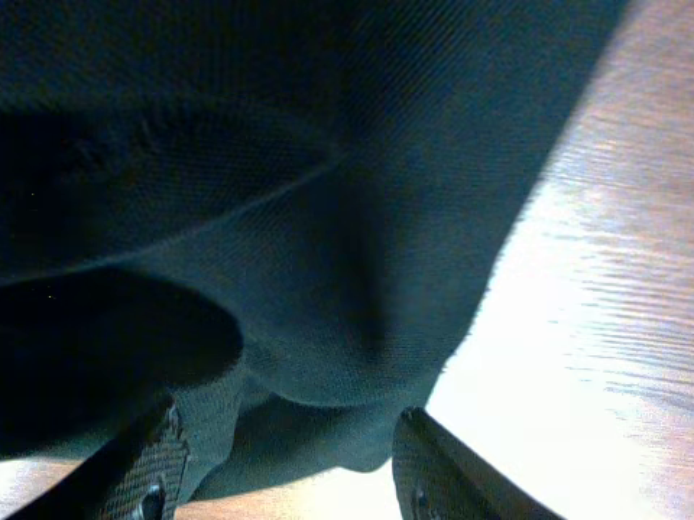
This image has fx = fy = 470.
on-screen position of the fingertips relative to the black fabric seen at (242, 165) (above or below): below
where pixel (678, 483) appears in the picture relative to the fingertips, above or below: below
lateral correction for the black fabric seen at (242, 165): left
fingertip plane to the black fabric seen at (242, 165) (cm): 4.4
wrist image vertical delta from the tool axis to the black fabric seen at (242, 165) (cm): up by 4.4
